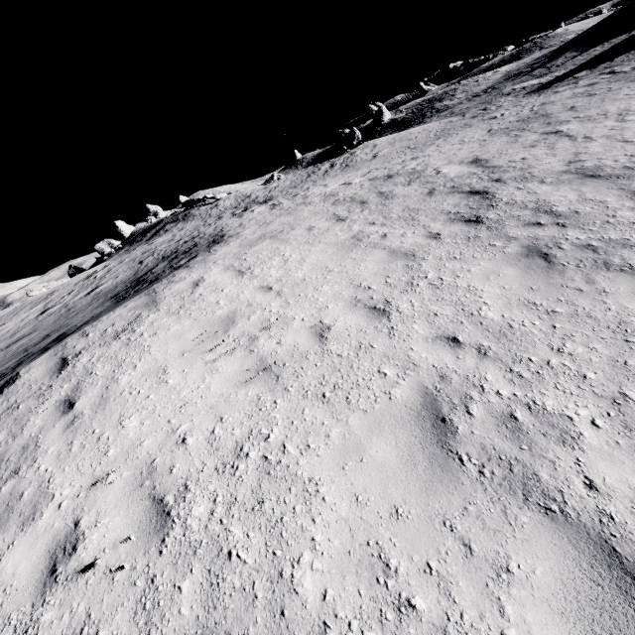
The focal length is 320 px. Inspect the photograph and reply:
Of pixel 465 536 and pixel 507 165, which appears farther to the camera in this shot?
pixel 507 165

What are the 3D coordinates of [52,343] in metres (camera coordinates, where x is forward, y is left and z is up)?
(8.40, 7.02, -0.70)

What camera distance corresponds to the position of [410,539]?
2742 millimetres

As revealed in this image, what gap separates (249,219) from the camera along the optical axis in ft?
54.7

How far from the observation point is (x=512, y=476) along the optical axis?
297cm

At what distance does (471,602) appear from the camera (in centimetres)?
235

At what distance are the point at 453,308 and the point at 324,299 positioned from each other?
7.85 feet

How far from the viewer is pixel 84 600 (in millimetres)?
2910

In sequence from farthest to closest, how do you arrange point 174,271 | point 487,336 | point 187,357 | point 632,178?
point 174,271, point 632,178, point 187,357, point 487,336

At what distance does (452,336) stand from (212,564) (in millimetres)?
3894

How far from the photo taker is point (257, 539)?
3.00m

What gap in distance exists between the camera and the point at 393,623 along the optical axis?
92.5 inches

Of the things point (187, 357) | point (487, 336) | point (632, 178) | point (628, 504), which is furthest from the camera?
point (632, 178)

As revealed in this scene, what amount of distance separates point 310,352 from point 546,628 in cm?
370

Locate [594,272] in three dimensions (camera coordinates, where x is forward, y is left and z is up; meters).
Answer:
(4.95, -4.32, 0.70)

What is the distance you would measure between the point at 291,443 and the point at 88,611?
7.46 ft

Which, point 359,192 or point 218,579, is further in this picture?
point 359,192

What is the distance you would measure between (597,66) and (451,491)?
29.4 meters

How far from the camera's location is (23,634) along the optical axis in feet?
9.25

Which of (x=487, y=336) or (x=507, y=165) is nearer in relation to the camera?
(x=487, y=336)

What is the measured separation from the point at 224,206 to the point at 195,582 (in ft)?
101

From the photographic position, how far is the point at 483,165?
1175cm

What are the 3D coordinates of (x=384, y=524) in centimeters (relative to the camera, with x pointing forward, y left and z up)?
(287, -61, -187)
